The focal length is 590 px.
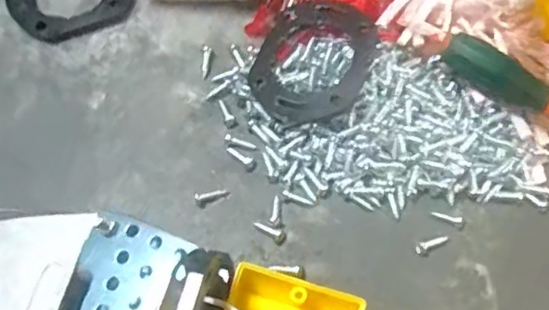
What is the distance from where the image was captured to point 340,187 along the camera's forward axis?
0.249 meters

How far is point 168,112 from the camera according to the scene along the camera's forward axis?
0.891ft

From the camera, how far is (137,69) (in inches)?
11.10

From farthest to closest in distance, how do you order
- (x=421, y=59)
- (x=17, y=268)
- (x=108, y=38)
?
(x=108, y=38)
(x=421, y=59)
(x=17, y=268)

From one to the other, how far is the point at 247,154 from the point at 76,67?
3.56 inches

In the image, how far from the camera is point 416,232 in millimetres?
241

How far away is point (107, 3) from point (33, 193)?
0.313 ft

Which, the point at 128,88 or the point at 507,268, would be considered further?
the point at 128,88

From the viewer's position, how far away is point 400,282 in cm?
23.6

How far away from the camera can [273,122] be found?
0.260 metres

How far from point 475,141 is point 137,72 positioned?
15.6cm

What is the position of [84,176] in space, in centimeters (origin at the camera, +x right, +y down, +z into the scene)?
(-8.1, 0.9, 26.3)

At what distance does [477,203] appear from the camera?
0.245 m

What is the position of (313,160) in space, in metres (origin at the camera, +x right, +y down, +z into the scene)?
(0.017, 0.002, 0.253)

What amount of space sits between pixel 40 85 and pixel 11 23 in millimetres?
37

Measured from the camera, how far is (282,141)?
258 millimetres

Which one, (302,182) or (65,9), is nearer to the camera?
(302,182)

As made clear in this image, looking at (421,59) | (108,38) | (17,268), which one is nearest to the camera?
(17,268)

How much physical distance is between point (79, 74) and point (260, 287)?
13.2cm

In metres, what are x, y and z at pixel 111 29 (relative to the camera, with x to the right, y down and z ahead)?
(-0.076, -0.058, 0.290)

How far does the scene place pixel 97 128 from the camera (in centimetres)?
27.0

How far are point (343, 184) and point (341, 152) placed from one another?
14mm
